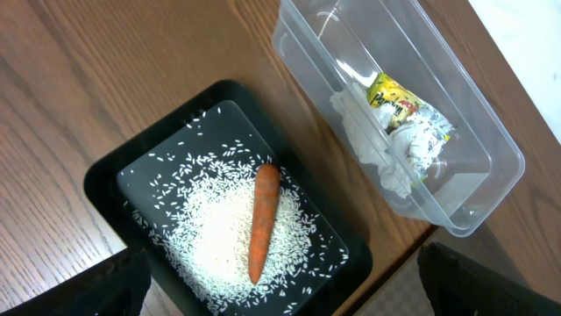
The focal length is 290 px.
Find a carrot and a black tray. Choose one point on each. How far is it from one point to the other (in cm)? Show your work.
Carrot: at (267, 178), depth: about 31.3 cm
Black tray: at (108, 189), depth: about 29.6 cm
Difference across the image: about 16.7 cm
Depth difference = 31.3 - 29.6 = 1.7 cm
Straight-line distance = sqrt(difference across the image^2 + depth difference^2) = sqrt(16.7^2 + 1.7^2) = 16.8 cm
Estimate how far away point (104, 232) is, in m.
0.295
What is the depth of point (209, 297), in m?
0.309
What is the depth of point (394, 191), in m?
0.333
